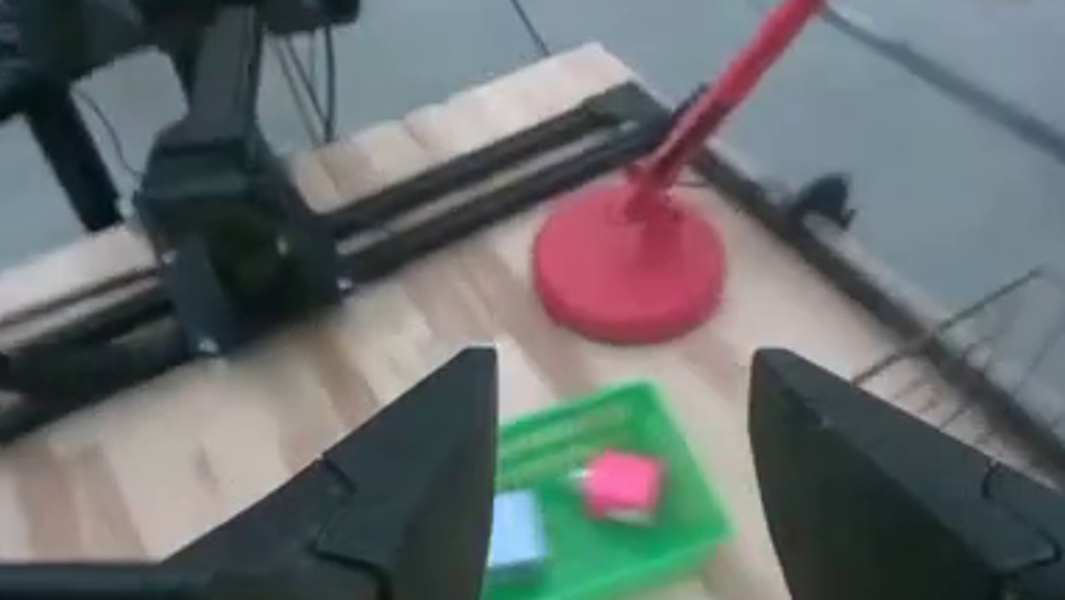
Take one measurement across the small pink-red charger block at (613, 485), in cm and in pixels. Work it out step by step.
Physical size ≈ 4.9 cm
Endpoints: (580, 481), (663, 491)
Size in pixels = √((663 − 580)² + (491 − 481)²) = 84 px
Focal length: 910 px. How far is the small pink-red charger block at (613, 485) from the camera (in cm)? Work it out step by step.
Depth = focal length × physical size / size in pixels = 910 × 4.9 / 84 = 53.1 cm
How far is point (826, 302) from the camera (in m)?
0.667
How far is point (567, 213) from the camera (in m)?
0.721
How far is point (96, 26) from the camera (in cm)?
37.5
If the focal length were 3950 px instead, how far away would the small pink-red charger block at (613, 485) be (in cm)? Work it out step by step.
Depth = focal length × physical size / size in pixels = 3950 × 4.9 / 84 = 230.4 cm
